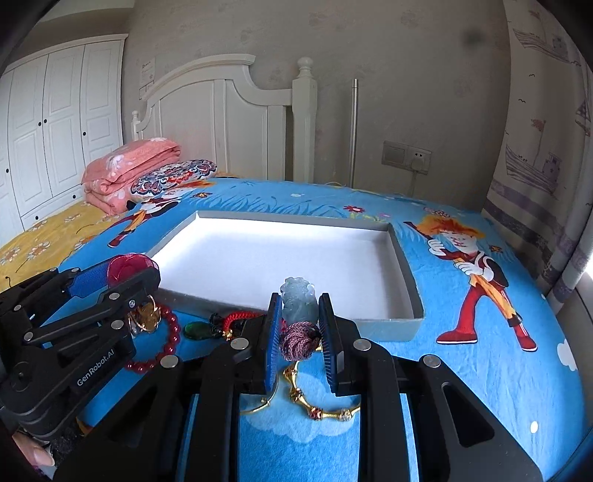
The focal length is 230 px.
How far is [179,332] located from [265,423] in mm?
113

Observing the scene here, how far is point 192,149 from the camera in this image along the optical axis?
43.42 inches

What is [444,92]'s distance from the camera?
52.7cm

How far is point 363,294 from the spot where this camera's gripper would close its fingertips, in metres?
0.118

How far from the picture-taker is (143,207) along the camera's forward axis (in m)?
0.432

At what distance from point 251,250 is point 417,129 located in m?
0.719

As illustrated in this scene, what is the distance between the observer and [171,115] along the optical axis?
1.071 meters

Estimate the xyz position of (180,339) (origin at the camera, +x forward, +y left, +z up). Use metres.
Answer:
(0.174, 0.106, -0.085)

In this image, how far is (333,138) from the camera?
2.634ft

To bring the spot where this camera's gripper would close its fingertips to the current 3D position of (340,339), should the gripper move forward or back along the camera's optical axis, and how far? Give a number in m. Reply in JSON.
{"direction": "back", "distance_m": 0.053}

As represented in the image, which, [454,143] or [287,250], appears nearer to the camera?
[287,250]

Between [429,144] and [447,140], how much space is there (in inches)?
2.74

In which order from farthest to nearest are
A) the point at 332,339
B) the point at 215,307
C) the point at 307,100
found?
the point at 307,100, the point at 215,307, the point at 332,339

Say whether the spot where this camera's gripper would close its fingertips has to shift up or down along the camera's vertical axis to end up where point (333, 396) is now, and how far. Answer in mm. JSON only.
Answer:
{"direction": "down", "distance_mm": 73}

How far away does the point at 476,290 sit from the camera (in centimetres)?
22.4

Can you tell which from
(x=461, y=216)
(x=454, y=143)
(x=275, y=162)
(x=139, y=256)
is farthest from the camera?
(x=275, y=162)

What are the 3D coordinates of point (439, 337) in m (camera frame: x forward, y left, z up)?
(0.175, -0.135, -0.088)

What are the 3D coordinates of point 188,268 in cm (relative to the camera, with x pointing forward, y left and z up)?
(25.7, 13.4, -2.9)

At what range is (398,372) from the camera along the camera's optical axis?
6.2 centimetres

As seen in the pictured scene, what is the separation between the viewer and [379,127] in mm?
703

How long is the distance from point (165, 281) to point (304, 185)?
0.386m

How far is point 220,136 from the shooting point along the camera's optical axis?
983mm

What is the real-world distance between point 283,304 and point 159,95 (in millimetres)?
1616

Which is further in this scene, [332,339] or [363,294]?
[363,294]

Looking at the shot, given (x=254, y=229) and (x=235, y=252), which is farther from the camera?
(x=254, y=229)

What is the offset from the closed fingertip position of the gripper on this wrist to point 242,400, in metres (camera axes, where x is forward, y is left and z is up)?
(0.004, 0.041, -0.076)

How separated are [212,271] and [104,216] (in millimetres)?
1093
